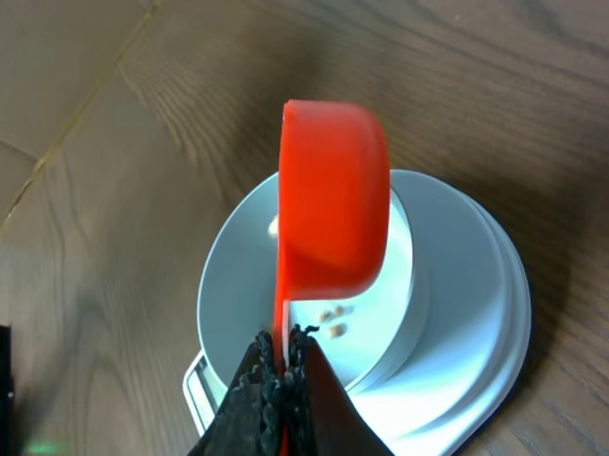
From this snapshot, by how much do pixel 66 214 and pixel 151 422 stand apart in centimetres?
42.8

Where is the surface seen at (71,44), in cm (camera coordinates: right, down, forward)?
(-44.8, -35.3, 75.0)

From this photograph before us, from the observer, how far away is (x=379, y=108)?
1.038 feet

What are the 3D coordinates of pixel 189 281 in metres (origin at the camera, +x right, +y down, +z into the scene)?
(-0.105, 0.049, 0.367)

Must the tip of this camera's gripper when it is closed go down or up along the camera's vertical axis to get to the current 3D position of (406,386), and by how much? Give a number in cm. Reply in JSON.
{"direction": "down", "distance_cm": 3.5}

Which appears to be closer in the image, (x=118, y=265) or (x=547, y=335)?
(x=547, y=335)

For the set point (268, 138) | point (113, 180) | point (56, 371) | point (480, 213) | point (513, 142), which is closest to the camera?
point (480, 213)

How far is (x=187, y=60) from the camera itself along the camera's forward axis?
1.890 ft

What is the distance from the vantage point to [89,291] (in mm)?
472

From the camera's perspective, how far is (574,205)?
21.3 centimetres

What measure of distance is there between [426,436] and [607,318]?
9.3 centimetres

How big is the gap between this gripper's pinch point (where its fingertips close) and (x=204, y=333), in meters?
0.120

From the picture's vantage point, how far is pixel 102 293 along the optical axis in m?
0.454

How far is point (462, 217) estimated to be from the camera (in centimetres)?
20.1

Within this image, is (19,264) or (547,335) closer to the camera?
(547,335)

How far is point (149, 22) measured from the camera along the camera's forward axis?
2.507 ft

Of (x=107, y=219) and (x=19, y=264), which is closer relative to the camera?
(x=107, y=219)

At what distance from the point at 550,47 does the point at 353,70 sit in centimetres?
14.5

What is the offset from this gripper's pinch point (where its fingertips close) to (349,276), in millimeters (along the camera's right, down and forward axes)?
(19, -22, 12)

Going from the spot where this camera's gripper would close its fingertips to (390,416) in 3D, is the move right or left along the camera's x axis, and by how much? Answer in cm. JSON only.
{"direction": "right", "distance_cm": 4.5}

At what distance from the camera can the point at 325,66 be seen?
378mm

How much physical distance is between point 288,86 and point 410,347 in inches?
11.68

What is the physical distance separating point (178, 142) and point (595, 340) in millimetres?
440

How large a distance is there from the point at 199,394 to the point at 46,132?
754 millimetres

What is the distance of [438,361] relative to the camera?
0.181 metres

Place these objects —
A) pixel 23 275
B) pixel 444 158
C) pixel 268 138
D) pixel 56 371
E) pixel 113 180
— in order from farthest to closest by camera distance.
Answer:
1. pixel 23 275
2. pixel 113 180
3. pixel 56 371
4. pixel 268 138
5. pixel 444 158

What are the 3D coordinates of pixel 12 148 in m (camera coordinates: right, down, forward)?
(-0.590, -0.160, 0.779)
